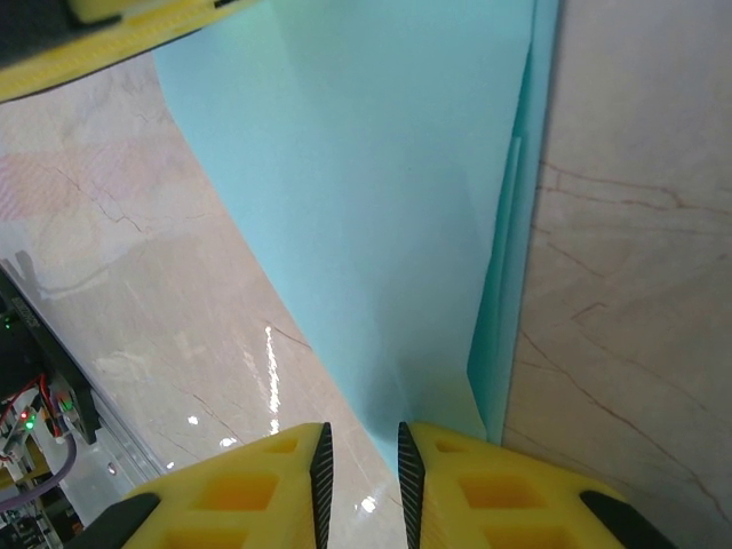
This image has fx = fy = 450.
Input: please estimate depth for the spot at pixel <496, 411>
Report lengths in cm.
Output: Maybe 7.5 centimeters.
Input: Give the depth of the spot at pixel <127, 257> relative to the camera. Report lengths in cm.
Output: Its depth is about 16.9 centimeters.
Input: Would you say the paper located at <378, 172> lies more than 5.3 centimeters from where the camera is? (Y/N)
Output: Y
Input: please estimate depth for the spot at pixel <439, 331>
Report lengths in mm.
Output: Estimated at 77 millimeters.
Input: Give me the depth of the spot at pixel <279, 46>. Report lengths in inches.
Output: Close to 3.1 inches.
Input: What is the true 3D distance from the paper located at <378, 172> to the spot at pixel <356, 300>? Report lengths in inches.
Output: Roughly 1.1 inches.
